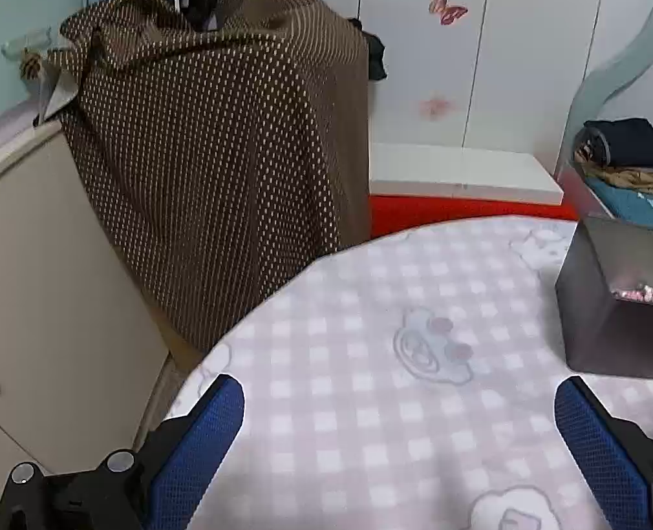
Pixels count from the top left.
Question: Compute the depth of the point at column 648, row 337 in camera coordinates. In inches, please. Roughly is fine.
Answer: Estimated at 7 inches.

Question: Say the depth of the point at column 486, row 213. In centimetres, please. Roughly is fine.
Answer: Somewhere near 106 centimetres.

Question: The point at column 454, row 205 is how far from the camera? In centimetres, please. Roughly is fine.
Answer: Looks like 106 centimetres.

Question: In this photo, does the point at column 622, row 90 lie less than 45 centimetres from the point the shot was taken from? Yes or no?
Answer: no

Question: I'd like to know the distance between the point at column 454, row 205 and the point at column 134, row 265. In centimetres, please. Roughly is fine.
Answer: About 84 centimetres.

